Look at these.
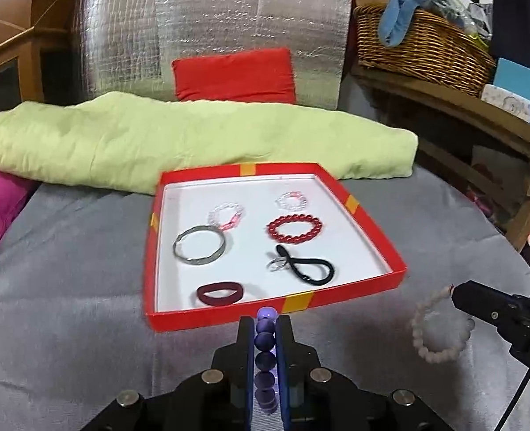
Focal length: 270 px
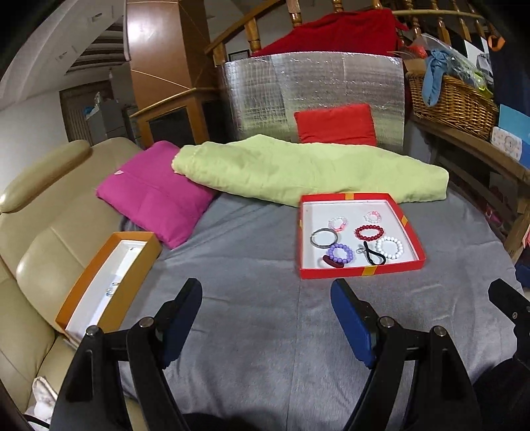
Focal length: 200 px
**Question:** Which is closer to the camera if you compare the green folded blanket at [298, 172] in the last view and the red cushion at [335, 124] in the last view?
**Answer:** The green folded blanket

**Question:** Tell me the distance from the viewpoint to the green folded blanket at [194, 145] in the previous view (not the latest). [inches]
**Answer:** 16 inches

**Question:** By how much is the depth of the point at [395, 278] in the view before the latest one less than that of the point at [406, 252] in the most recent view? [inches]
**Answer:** 4 inches

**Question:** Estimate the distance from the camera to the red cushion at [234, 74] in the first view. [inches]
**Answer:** 32 inches

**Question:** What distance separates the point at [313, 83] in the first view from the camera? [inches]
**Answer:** 37 inches

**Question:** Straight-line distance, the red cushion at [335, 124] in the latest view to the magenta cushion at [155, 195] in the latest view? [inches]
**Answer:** 34 inches

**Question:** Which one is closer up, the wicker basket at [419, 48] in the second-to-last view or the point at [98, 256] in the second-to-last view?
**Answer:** The point at [98, 256] in the second-to-last view

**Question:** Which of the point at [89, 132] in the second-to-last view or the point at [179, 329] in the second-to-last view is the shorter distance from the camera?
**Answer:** The point at [179, 329] in the second-to-last view

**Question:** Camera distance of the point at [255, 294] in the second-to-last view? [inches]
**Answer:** 10 inches

